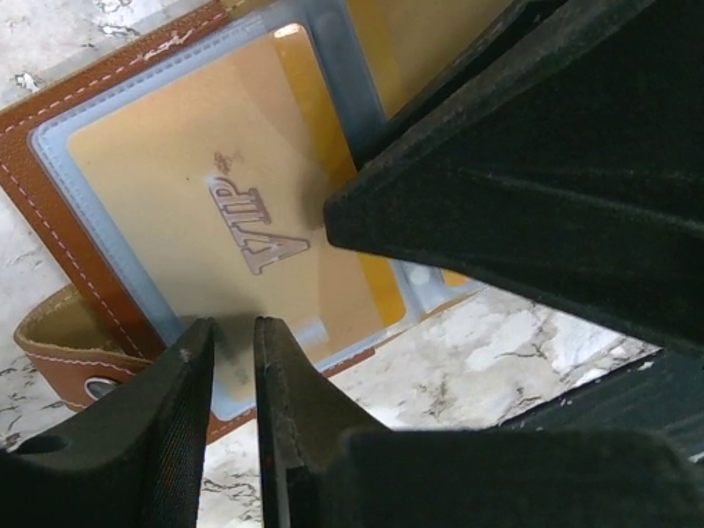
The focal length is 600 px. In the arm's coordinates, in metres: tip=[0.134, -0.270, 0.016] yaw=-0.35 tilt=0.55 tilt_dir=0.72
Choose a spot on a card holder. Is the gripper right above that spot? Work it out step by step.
Card holder: pixel (169, 163)
Going straight down, the gripper lands at: (233, 328)
Gap right in the image ≈ -0.014 m
Gap up in the image ≈ 0.043 m
Image right, in the arm's axes = (cos(yaw), sin(yaw)) = (cos(-0.35), sin(-0.35)) = (0.939, -0.343)
Image up, in the arm's axes = (-sin(yaw), cos(yaw)) = (0.343, 0.939)
Move = gap right · image right + gap up · image up = -0.014 · (0.939, -0.343) + 0.043 · (0.343, 0.939) = (0.002, 0.045) m
New position = tip + move = (0.134, -0.270) + (0.002, 0.045) = (0.136, -0.225) m
Distance to move = √(0.002² + 0.045²) = 0.045 m
Lined up (within 0.02 m)? 0.045 ≥ 0.02, so no
